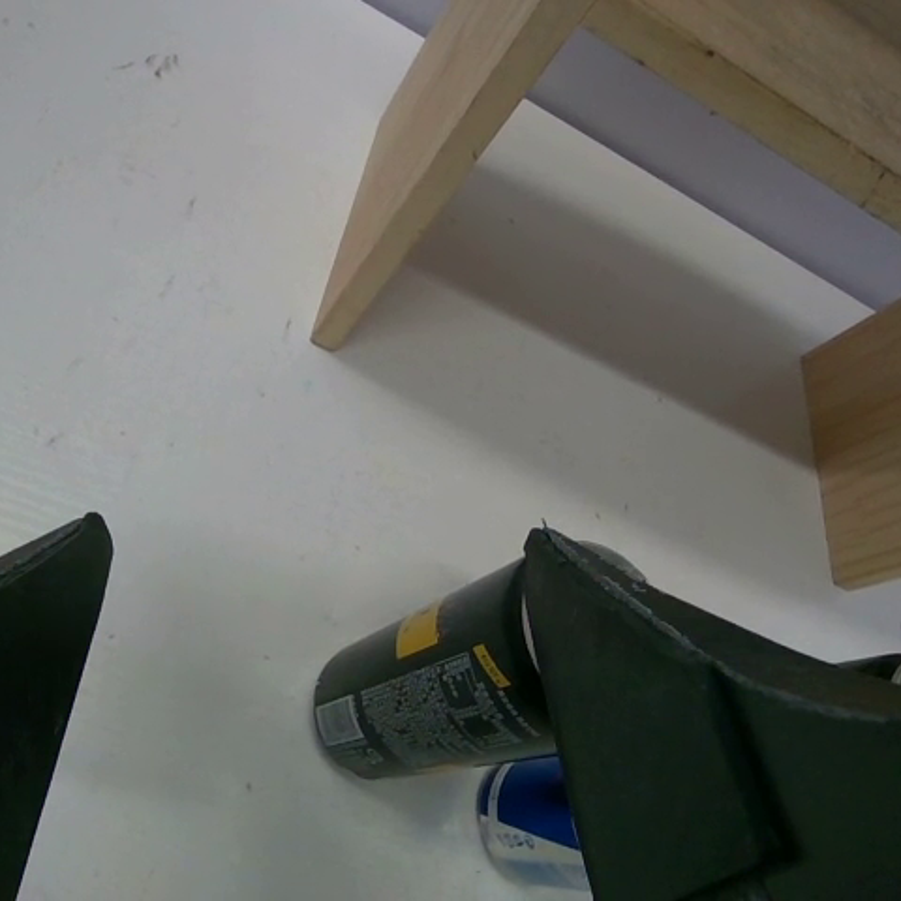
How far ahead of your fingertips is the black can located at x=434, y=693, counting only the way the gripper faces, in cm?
0.6cm.
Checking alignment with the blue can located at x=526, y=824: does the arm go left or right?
Right.
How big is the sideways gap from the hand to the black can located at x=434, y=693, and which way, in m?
Right by 0.034m.
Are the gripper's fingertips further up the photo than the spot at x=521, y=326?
No.
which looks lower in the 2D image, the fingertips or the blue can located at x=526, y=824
The blue can located at x=526, y=824.
